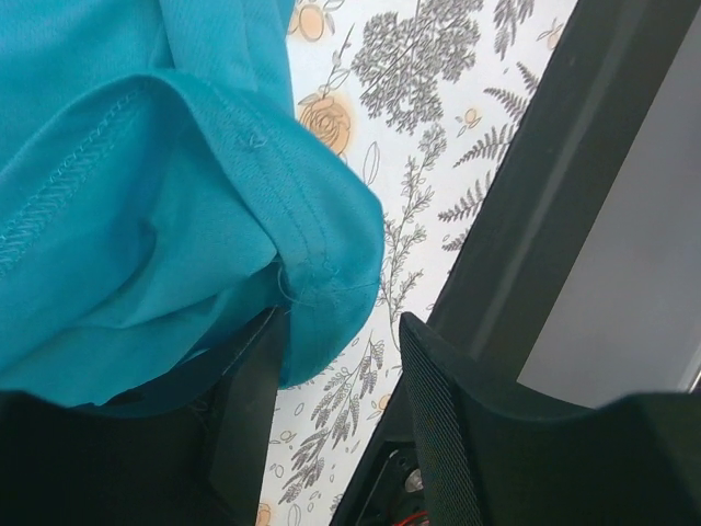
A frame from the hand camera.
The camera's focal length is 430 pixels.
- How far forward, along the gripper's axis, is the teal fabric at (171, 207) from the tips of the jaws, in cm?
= 1.8
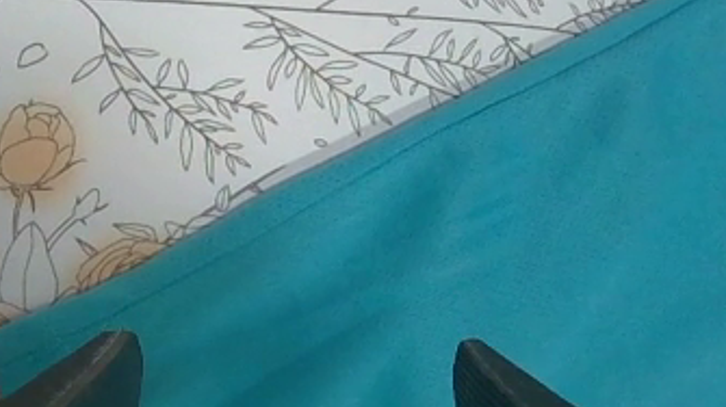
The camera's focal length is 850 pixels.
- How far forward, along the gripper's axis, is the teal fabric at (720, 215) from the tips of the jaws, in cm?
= 7.4
